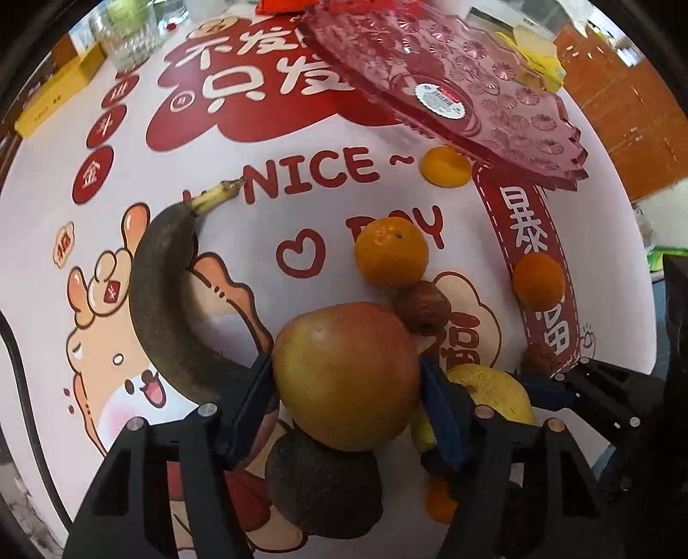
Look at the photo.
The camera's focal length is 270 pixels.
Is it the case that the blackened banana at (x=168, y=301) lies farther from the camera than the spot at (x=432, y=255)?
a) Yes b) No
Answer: b
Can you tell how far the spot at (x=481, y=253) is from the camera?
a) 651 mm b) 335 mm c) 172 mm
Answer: c
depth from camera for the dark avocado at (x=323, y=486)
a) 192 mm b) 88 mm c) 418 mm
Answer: b
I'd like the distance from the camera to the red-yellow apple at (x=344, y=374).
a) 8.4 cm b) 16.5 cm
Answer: a
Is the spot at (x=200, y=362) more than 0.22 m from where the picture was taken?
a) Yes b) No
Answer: b
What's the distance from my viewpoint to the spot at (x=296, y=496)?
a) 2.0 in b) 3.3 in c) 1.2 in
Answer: b
